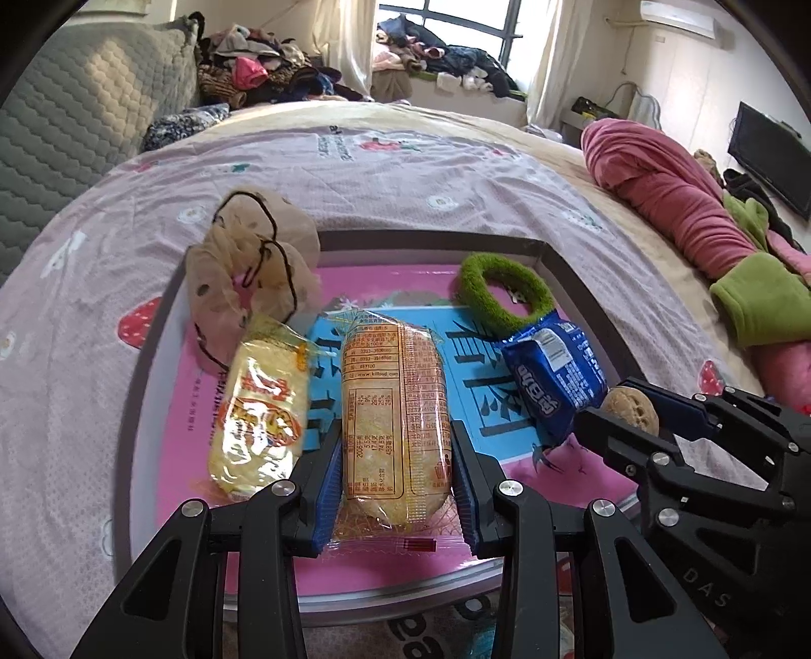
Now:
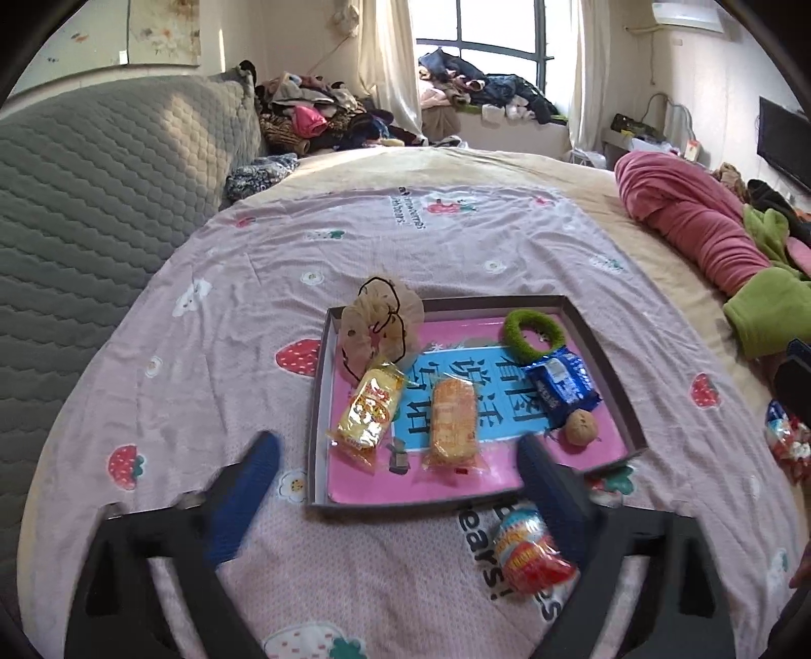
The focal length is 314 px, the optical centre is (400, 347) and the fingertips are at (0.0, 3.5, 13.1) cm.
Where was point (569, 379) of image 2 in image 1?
[573, 366]
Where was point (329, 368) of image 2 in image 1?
[174, 342]
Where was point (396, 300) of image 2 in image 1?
[271, 224]
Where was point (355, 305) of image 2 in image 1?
[206, 243]
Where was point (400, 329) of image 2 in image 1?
[283, 266]
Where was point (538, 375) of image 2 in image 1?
[521, 357]
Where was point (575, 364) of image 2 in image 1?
[578, 340]
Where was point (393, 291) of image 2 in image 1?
[264, 211]
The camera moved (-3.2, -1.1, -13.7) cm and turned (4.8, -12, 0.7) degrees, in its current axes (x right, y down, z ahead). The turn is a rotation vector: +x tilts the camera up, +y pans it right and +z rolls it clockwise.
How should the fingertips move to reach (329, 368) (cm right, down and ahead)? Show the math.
Match in image 1: (174, 342)
Lens distortion: too large to triangulate
Estimated depth ≈ 32.0 cm
Right of the camera ≈ -7.4 cm
Down from the camera ≈ 2.2 cm
Offset = (right, down, depth) - fingertips = (-7.4, 2.2, 32.0) - (0.0, 3.5, 13.1) = (-7.4, -1.3, 18.9) cm
Between the fingers? no
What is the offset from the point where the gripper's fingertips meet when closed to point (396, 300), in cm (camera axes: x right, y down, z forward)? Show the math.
Match in image 1: (271, 224)
Lens distortion: too large to triangulate
Estimated depth ≈ 31.9 cm
Right of the camera = (x - centre x) · depth / focal length = (396 - 400) · 31.9 / 314 = -0.4 cm
Down from the camera = (y - centre y) · depth / focal length = (300 - 347) · 31.9 / 314 = -4.8 cm
Offset = (right, down, depth) - fingertips = (-0.4, -4.8, 31.9) - (0.0, 3.5, 13.1) = (-0.4, -8.3, 18.8) cm
Between the fingers? no
